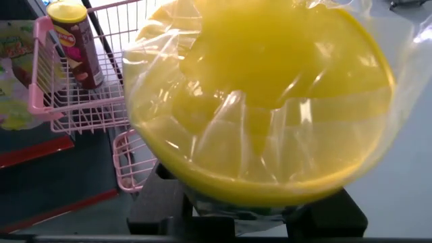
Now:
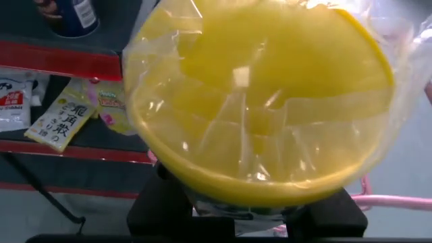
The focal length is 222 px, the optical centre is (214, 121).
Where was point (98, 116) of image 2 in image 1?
out of view
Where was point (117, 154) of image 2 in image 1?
[28, 152]
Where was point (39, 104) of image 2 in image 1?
out of view
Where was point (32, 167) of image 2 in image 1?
out of view
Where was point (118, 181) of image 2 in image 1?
[64, 195]
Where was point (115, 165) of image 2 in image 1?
[54, 181]
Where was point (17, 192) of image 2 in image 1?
out of view
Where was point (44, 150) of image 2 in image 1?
out of view
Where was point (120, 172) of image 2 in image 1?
[63, 186]
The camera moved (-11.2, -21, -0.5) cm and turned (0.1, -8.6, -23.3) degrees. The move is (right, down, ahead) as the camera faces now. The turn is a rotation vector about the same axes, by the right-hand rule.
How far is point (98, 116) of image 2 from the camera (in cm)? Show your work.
Same point in image 1: out of view, so can't triangulate
Estimated depth ≈ 72.7 cm
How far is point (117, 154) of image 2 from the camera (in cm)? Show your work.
Same point in image 1: (28, 152)
Lens distortion: small
With the camera's turn undone = (28, 152) rotated by (-0.1, 8.6, 23.3) degrees = (81, 87)
Parallax in y = 87 - 154 = -67 px
Pixels from centre = 87 - 121 = -34 px
Depth = (focal length × move down - pixels from centre × move ahead) / parallax = (222 × (-21) - (-34) × (-0.5)) / (-67) = (-4662 - 17) / (-67) = -4679 / (-67) = 69.8 cm
